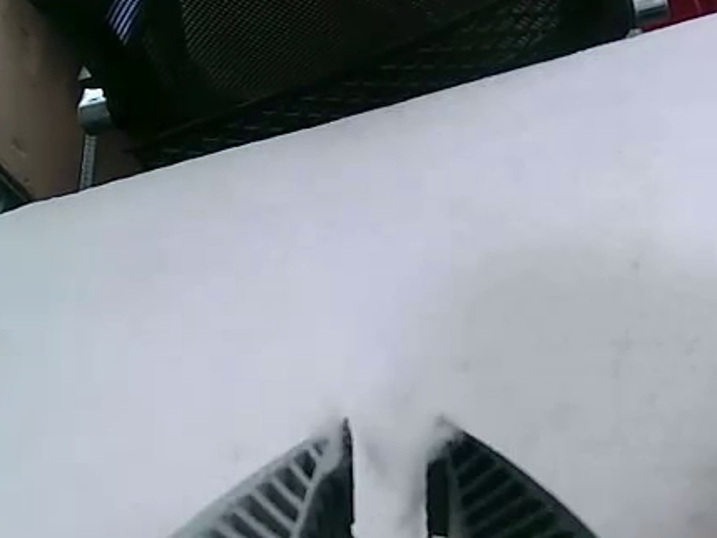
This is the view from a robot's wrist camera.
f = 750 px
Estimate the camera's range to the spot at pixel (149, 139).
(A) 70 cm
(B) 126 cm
(A) 70 cm

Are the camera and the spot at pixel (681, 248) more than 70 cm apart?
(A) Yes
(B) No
(B) No

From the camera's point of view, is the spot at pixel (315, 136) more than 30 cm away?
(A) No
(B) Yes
(B) Yes

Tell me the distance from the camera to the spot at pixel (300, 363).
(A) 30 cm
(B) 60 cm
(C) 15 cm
(A) 30 cm

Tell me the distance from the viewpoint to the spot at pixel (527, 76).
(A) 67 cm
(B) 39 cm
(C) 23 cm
(B) 39 cm

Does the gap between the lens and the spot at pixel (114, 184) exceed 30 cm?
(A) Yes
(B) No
(A) Yes

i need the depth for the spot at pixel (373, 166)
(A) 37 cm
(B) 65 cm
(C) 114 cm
(A) 37 cm

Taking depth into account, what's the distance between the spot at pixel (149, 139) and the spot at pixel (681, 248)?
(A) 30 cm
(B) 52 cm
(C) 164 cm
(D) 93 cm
(B) 52 cm

